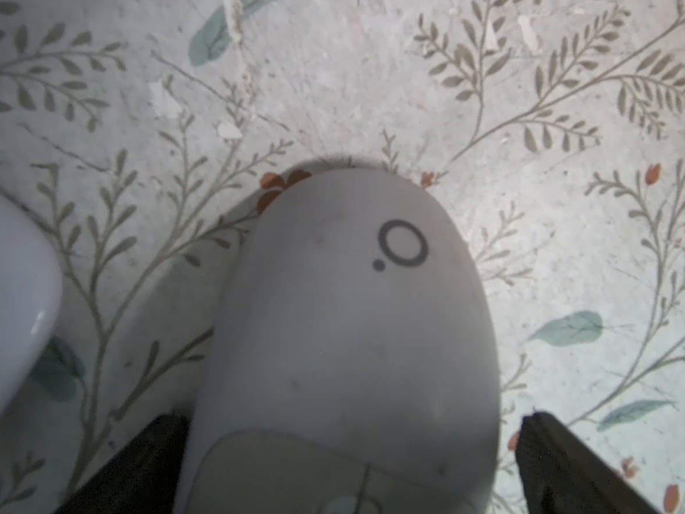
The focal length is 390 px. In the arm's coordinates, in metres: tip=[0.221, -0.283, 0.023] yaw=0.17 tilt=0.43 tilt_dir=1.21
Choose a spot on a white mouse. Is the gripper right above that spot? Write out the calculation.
White mouse: at (339, 460)
Spot straight below the gripper: (348, 431)
Error right in the image ≈ -0.009 m
Error up in the image ≈ 0.015 m, after correcting for the viewing angle (in raw pixels, the point is below the landing spot)
Image right, in the arm's axes = (cos(yaw), sin(yaw)) = (cos(0.17), sin(0.17)) = (0.986, 0.169)
Image up, in the arm's axes = (-sin(yaw), cos(yaw)) = (-0.169, 0.986)
Move = error right × image right + error up × image up = -0.009 × (0.986, 0.169) + 0.015 × (-0.169, 0.986) = (-0.011, 0.013) m
New position = tip + move = (0.221, -0.283) + (-0.011, 0.013) = (0.210, -0.270) m
Distance to move = √((-0.011)² + 0.013²) = 0.017 m
Lined up (within 0.02 m)? 0.017 < 0.02, so yes
